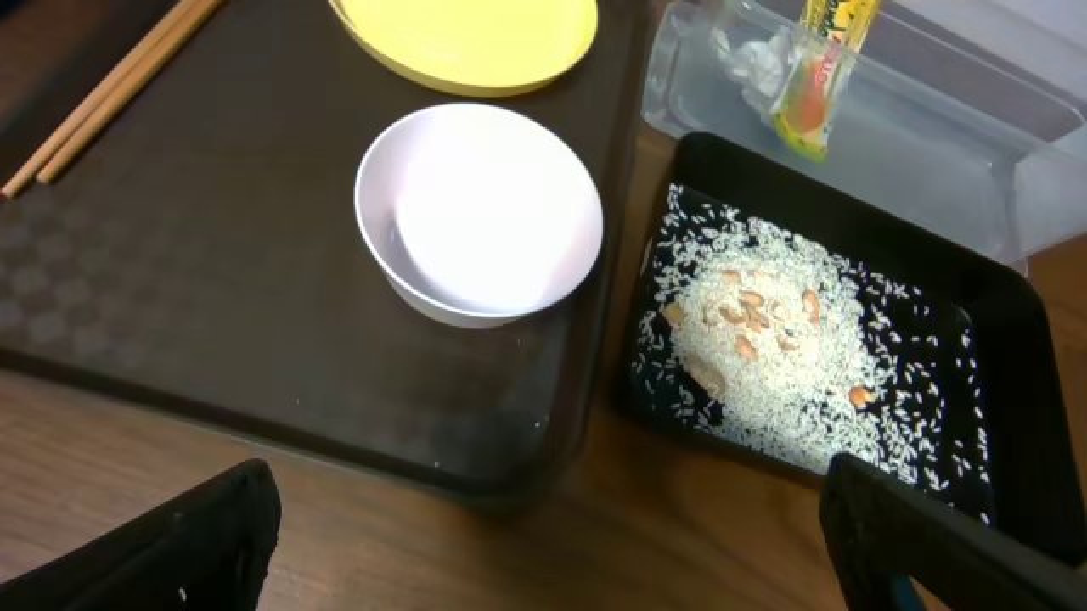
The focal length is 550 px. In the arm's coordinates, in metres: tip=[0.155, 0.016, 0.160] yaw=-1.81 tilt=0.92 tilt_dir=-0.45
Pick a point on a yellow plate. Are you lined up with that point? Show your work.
Yellow plate: at (478, 48)
Going straight down, the gripper lands at: (438, 547)
Gap right in the image ≈ -0.002 m
Gap up in the image ≈ 0.303 m
Image right, in the arm's axes = (cos(yaw), sin(yaw)) = (cos(-1.81), sin(-1.81)) = (-0.237, -0.972)
Image up, in the arm's axes = (-sin(yaw), cos(yaw)) = (0.972, -0.237)
Move = gap right × image right + gap up × image up = -0.002 × (-0.237, -0.972) + 0.303 × (0.972, -0.237) = (0.295, -0.070) m
New position = tip + move = (0.155, 0.016) + (0.295, -0.070) = (0.450, -0.054) m
Distance to move = √(0.295² + (-0.070)²) = 0.303 m
Lined up (within 0.02 m)? 0.303 ≥ 0.02, so no
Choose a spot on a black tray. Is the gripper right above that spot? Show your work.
Black tray: at (197, 297)
Going straight down, the gripper lands at: (438, 547)
Gap right in the image ≈ -0.122 m
Gap up in the image ≈ 0.105 m
Image right, in the arm's axes = (cos(yaw), sin(yaw)) = (cos(-1.81), sin(-1.81)) = (-0.237, -0.972)
Image up, in the arm's axes = (-sin(yaw), cos(yaw)) = (0.972, -0.237)
Move = gap right × image right + gap up × image up = -0.122 × (-0.237, -0.972) + 0.105 × (0.972, -0.237) = (0.131, 0.094) m
New position = tip + move = (0.155, 0.016) + (0.131, 0.094) = (0.286, 0.110) m
Distance to move = √(0.131² + 0.094²) = 0.161 m
Lined up (within 0.02 m)? 0.161 ≥ 0.02, so no
